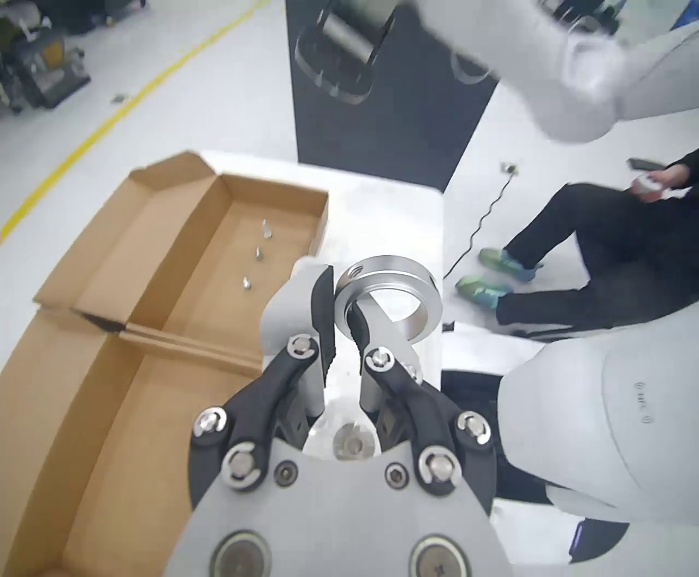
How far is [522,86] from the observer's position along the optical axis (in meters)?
0.323

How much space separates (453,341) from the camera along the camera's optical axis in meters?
0.795

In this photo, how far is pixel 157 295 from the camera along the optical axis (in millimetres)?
392

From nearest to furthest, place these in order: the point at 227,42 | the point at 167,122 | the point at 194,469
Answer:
the point at 194,469, the point at 167,122, the point at 227,42

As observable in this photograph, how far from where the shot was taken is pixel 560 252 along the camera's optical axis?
1.391m

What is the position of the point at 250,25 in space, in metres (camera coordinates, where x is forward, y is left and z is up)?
(2.717, 1.016, 2.994)

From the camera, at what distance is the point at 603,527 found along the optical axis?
57.4cm

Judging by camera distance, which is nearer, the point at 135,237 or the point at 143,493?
the point at 143,493

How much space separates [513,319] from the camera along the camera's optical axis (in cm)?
104.0

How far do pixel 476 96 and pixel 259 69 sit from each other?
222.8 centimetres

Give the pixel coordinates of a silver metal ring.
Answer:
[403, 284]

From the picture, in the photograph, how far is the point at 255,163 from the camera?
1.945 ft

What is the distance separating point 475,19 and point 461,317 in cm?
112.1

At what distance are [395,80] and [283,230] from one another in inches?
32.71

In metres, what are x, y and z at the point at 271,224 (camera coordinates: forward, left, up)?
(0.514, 0.136, 0.135)

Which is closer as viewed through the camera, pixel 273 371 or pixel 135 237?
pixel 273 371

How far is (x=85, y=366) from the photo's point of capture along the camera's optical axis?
0.323 metres

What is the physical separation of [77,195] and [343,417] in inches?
80.74
